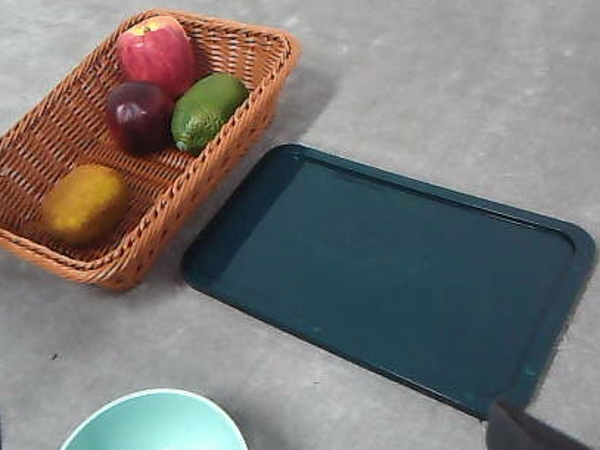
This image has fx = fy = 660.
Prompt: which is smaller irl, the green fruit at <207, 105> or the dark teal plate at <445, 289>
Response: green fruit

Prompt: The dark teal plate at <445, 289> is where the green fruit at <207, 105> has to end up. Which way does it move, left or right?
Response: right

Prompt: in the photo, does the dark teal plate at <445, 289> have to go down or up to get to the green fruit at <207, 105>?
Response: up

